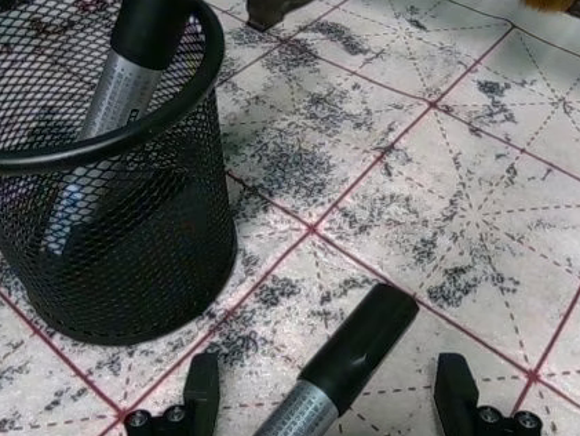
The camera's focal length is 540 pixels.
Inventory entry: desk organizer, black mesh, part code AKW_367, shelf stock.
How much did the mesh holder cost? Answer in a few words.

Can't tell from the photo.

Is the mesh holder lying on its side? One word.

No

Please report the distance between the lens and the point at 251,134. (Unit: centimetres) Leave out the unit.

26.7

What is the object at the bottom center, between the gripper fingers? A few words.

A marker with a black cap

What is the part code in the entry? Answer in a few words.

AKW_367

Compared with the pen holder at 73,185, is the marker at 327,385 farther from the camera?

Yes.

